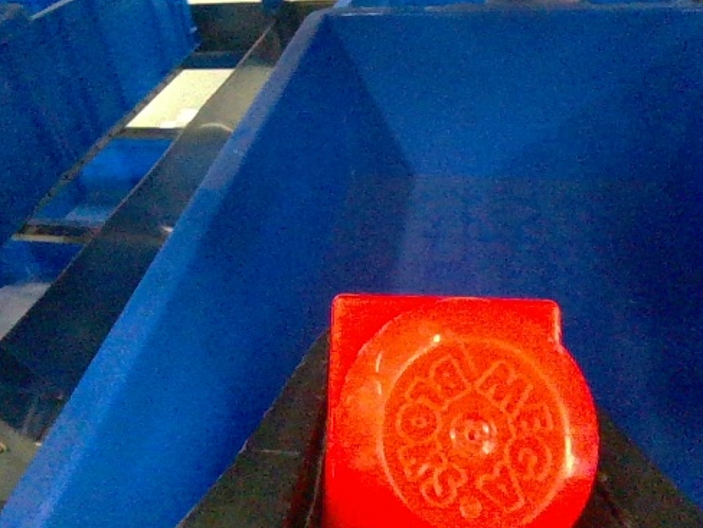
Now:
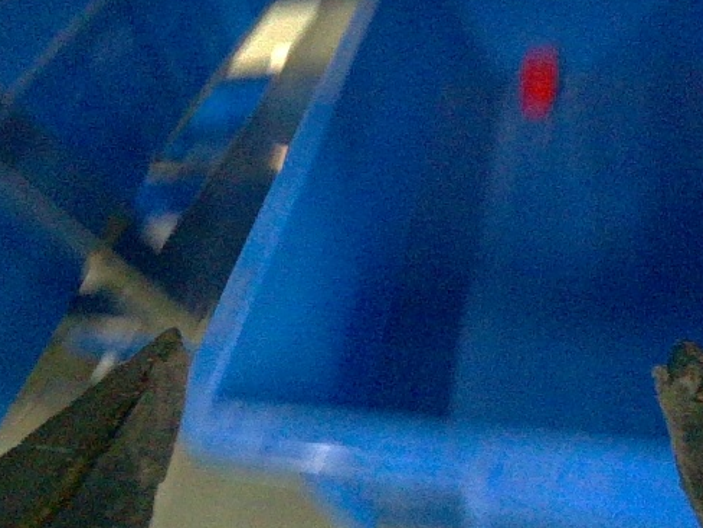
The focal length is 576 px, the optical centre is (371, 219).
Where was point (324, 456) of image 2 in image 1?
out of view
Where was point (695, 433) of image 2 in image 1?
on the gripper
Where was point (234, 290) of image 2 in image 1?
[54, 442]
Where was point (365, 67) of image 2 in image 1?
[263, 154]
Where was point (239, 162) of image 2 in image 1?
[116, 237]
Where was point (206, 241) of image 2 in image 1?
[60, 331]
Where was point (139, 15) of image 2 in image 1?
[18, 60]
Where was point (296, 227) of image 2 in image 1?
[154, 350]
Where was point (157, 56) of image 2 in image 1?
[36, 108]
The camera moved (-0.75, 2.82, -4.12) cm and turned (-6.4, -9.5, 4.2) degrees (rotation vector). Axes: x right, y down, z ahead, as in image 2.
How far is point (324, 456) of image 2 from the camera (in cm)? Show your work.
Same point in image 1: out of view, so can't triangulate
Depth by eye: about 19.9 cm
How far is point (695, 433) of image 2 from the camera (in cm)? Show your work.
Same point in image 1: it moves with the camera, so can't triangulate
Depth by eye: about 8.7 cm
